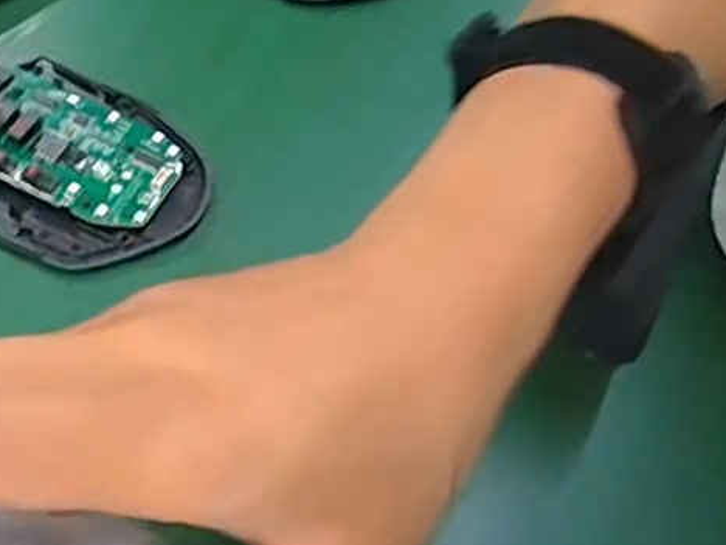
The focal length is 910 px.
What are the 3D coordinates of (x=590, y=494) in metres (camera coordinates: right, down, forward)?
(0.079, 0.076, 0.329)

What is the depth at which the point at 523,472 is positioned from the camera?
331 millimetres

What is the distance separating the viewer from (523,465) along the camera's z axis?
33.1cm

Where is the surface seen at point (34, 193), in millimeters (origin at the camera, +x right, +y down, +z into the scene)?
(-114, -28, 315)

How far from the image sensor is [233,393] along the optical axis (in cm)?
16.1

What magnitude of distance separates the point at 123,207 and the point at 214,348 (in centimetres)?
16.3

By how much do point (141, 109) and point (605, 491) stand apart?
21.8 cm

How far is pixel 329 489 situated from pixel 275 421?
0.74 inches

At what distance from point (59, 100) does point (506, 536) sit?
22.5 cm

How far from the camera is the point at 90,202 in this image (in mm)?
317

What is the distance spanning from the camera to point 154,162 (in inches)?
12.92

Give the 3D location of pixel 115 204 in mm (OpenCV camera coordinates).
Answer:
(-87, -24, 317)

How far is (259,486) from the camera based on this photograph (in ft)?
0.531

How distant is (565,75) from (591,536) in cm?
17.1

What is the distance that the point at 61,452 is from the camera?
0.476ft

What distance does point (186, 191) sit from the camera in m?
0.330

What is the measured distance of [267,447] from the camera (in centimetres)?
16.2
